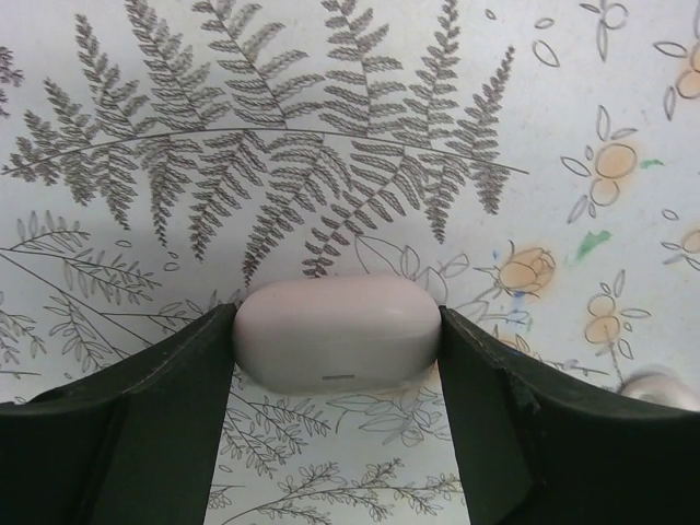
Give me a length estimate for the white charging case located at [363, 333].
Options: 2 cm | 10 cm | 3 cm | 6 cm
6 cm

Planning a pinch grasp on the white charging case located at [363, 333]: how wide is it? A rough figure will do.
4 cm

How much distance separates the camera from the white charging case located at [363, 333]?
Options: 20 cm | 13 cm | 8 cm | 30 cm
13 cm

